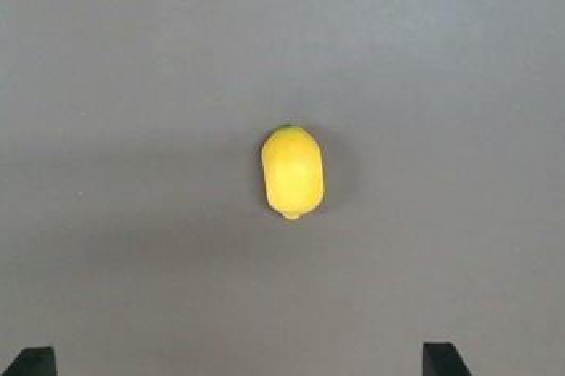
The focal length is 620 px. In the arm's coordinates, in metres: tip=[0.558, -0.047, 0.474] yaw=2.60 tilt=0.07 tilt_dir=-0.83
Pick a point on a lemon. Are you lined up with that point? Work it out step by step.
Lemon: at (293, 160)
Where the gripper would land: (296, 152)
Error right in the image ≈ -0.003 m
Error up in the image ≈ -0.007 m
Image right, in the arm's axes = (cos(yaw), sin(yaw)) = (cos(2.60), sin(2.60)) = (-0.857, 0.516)
Image up, in the arm's axes = (-sin(yaw), cos(yaw)) = (-0.516, -0.857)
Move = error right × image right + error up × image up = -0.003 × (-0.857, 0.516) + (-0.007) × (-0.516, -0.857) = (0.006, 0.004) m
New position = tip + move = (0.558, -0.047) + (0.006, 0.004) = (0.564, -0.043) m
Distance to move = √(0.006² + 0.004²) = 0.007 m
Lined up (within 0.02 m)? 0.007 < 0.02, so yes
